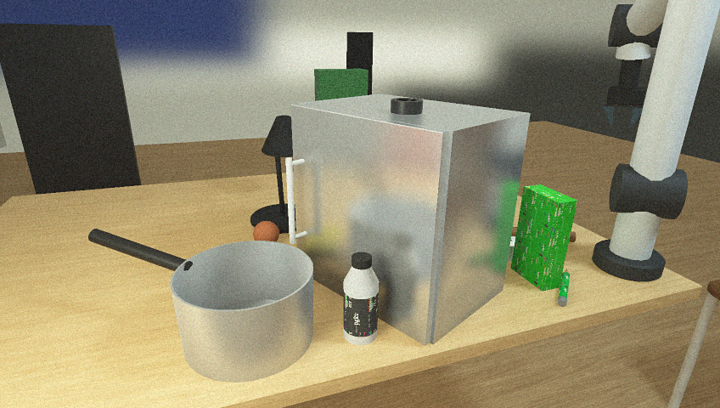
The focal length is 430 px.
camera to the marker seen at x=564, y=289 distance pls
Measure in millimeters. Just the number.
776
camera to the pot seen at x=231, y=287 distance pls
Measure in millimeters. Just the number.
728
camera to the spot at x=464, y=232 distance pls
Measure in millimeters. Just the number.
627
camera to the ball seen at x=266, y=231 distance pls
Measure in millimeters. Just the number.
918
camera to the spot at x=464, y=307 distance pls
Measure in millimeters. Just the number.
697
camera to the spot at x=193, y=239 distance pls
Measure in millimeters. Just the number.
979
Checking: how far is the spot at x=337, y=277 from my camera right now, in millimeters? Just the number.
760
